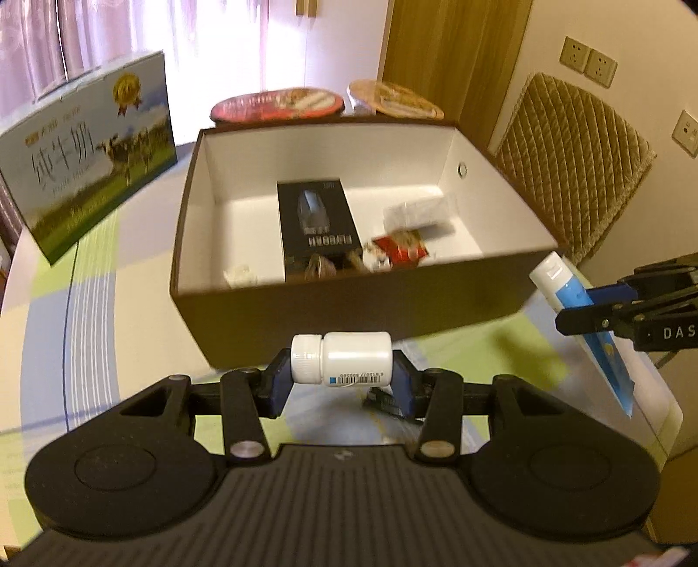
At what distance from the camera does the brown box @ <306, 305> appear?
[A] 10.1 cm [B] 22.1 cm [C] 4.6 cm [D] 48.4 cm
[B]

Estimate how far from the lens the black carton @ <316, 224> is.
[A] 19.7 cm [B] 6.7 cm [C] 11.5 cm [D] 33.9 cm
[D]

Where along the depth axis is the white pill bottle @ <341, 363>, counting from the camera?
[A] 13.6 cm [B] 29.0 cm
[A]

Would you say the milk carton box @ <83, 161> lies more than 63 cm from where the camera is?
[A] No [B] Yes
[A]

Find the depth of the red wrapper @ <399, 248>.
[A] 15.9 cm [B] 76.5 cm [C] 34.8 cm
[C]

Estimate the camera's range to the grey packet @ <419, 213>.
[A] 66.2 cm [B] 36.7 cm [C] 216.0 cm [D] 119.6 cm
[B]

In this image, which is closer: the quilted chair @ <572, 165> or the surface at <168, 43>?
[A] the surface at <168, 43> [B] the quilted chair @ <572, 165>
[B]

